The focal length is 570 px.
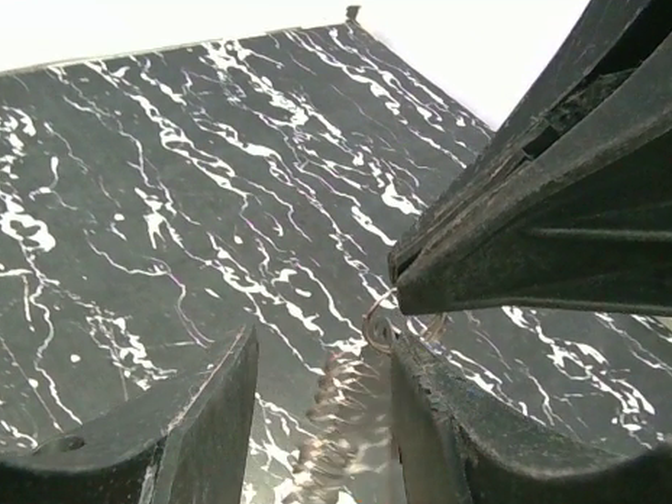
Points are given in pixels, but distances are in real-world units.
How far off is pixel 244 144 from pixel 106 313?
22.9cm

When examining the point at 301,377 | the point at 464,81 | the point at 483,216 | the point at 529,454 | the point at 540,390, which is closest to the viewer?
the point at 529,454

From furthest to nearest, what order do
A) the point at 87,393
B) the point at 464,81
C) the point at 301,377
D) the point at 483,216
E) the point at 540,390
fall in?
the point at 464,81 > the point at 540,390 > the point at 301,377 > the point at 87,393 > the point at 483,216

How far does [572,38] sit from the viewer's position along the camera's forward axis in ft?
0.434

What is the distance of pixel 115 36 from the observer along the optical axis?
0.573 meters

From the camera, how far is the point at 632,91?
112 millimetres

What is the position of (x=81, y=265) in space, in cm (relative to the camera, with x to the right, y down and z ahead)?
(-17.4, 0.9, 38.5)

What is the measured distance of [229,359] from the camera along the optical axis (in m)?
0.116

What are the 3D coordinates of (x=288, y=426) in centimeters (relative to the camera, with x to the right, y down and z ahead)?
(-2.9, 11.0, 35.2)

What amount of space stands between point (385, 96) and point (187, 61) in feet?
0.763

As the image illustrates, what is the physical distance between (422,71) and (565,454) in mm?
749

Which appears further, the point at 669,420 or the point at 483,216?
the point at 669,420

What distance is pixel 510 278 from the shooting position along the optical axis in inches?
5.52

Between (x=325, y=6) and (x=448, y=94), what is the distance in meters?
0.211

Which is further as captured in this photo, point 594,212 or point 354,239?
point 354,239

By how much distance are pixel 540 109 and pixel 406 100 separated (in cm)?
58.5

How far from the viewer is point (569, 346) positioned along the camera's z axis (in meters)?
0.485

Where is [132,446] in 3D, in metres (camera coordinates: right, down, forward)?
(-0.026, 0.025, 0.071)

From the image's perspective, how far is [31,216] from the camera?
40.0 centimetres

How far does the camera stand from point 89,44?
0.555 meters

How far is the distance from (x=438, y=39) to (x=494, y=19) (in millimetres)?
87

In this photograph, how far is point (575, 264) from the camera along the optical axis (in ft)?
0.458

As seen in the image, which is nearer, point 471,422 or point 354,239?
point 471,422
